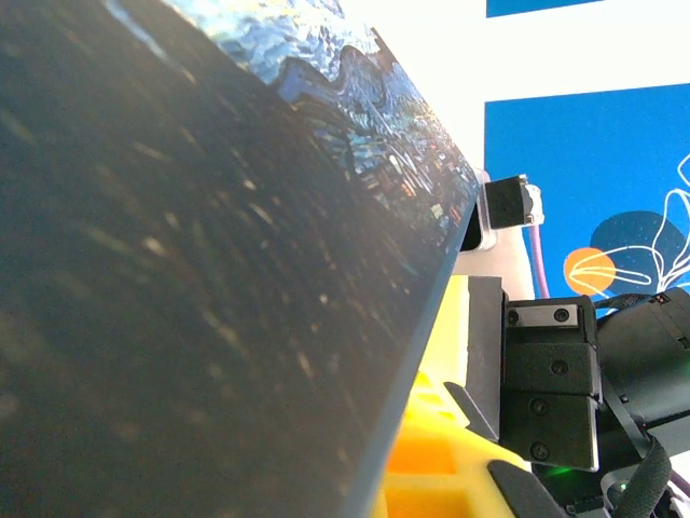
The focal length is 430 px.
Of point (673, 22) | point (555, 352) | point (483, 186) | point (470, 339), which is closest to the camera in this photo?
point (470, 339)

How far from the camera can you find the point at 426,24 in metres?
0.60

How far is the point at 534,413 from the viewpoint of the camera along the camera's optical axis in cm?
15.4

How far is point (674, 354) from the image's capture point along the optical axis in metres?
0.20

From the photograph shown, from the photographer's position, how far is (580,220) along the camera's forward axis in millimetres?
554

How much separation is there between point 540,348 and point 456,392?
0.06 meters

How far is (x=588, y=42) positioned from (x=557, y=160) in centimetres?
15.3

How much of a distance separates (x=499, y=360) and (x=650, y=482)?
0.392 feet

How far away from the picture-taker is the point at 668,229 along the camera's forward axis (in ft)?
1.72

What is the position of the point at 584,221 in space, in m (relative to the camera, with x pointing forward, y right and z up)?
(0.552, 0.314, 0.048)

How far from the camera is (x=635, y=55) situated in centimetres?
52.6

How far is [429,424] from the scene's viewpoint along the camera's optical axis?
0.246ft

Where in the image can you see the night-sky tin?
[216, 270]

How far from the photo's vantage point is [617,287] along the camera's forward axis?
1.783 ft

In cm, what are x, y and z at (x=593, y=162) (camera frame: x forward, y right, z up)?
(54.6, 32.2, 12.5)

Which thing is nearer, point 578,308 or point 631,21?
point 578,308

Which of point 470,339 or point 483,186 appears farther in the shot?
point 483,186
